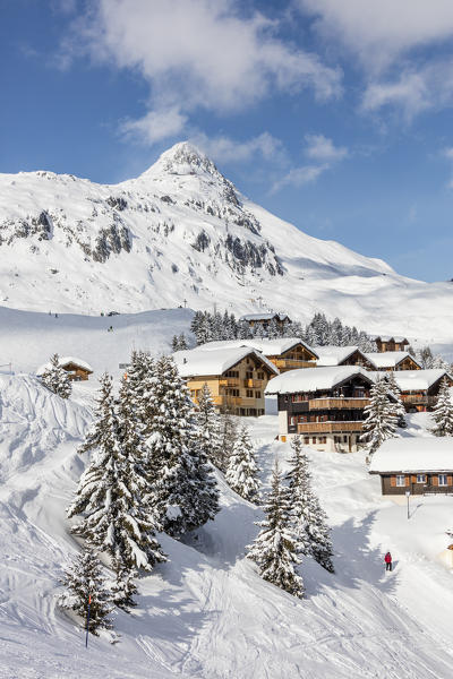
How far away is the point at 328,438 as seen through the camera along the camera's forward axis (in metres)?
64.4

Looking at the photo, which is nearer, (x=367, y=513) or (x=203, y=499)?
(x=203, y=499)

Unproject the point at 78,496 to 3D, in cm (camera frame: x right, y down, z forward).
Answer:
(-497, 528, 2239)

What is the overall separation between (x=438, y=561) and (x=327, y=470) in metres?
16.4

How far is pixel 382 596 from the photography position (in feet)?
111

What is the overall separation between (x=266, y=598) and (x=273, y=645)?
4.09m

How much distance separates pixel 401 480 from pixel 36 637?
39866mm

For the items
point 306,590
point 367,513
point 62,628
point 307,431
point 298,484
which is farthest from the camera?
point 307,431

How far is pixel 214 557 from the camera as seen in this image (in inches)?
1216

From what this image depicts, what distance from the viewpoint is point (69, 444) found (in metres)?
28.5

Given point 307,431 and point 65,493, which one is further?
point 307,431

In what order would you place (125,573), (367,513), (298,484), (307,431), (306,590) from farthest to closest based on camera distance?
1. (307,431)
2. (367,513)
3. (298,484)
4. (306,590)
5. (125,573)

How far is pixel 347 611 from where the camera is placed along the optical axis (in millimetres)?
28469

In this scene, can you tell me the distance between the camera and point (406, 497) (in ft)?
165

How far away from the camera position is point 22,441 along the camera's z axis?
88.1 feet

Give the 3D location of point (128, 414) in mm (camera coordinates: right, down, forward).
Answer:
(-3479, 2675, 23625)

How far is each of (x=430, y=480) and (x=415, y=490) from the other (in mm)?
1470

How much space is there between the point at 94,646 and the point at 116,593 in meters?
3.13

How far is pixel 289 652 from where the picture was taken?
21469 millimetres

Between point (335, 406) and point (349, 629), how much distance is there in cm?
3942

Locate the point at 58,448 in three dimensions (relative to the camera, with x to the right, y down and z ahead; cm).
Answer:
(-705, 458, 2789)

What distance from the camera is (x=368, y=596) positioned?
32.3 m

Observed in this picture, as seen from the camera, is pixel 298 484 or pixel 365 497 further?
pixel 365 497
